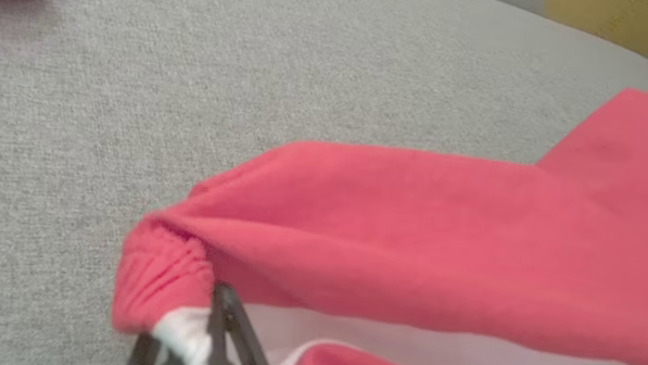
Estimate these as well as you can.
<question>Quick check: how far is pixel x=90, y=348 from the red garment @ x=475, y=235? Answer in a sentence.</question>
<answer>Between pixel x=90, y=348 and the red garment @ x=475, y=235, the distance is 107 mm.</answer>
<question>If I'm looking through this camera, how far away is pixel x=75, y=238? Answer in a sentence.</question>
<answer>Judging by eye, pixel x=75, y=238 is 153 mm from the camera.</answer>
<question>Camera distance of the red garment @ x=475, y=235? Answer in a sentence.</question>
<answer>From the viewpoint of this photo, the red garment @ x=475, y=235 is 144 mm away.</answer>
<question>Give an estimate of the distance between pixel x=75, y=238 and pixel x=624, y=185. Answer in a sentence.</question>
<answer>The distance from pixel x=75, y=238 to pixel x=624, y=185 is 176 mm.</answer>
